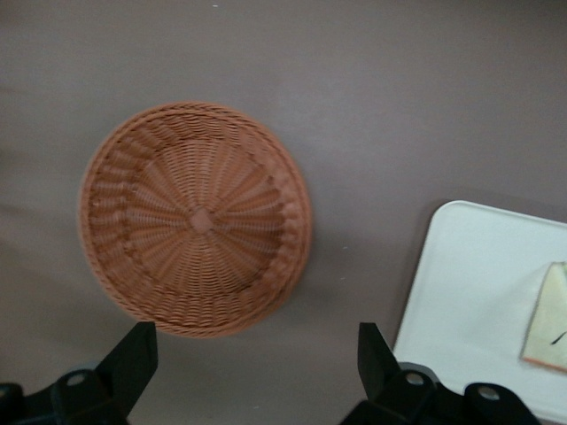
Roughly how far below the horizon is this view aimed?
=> 82°
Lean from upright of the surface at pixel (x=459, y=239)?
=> 89°
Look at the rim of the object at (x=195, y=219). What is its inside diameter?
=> 27 cm
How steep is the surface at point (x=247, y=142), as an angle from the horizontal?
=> 57°
